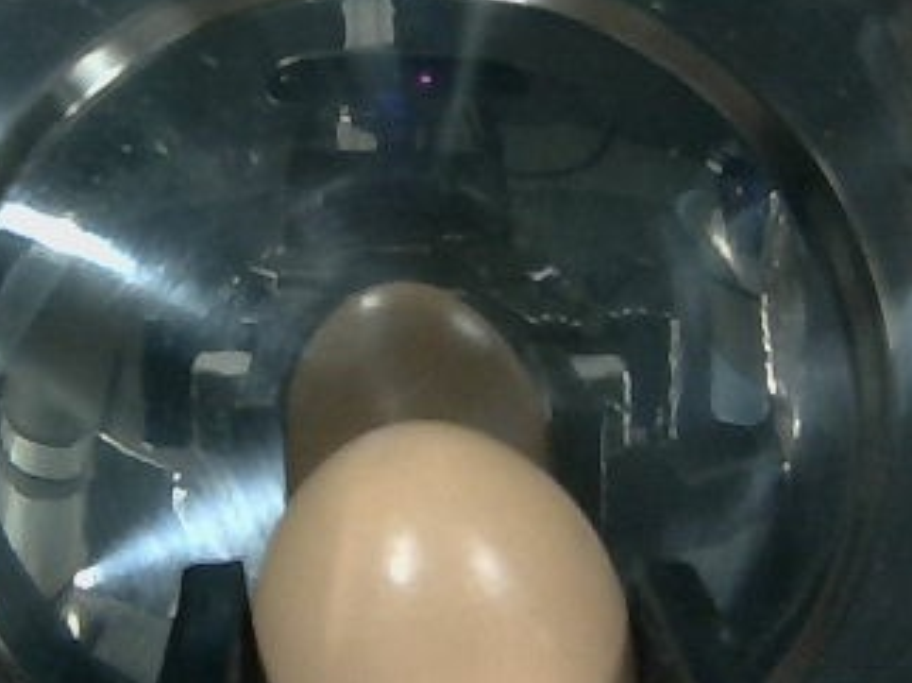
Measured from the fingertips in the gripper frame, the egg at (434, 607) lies 0.3 cm to the left, 2.0 cm up and 3.4 cm back.
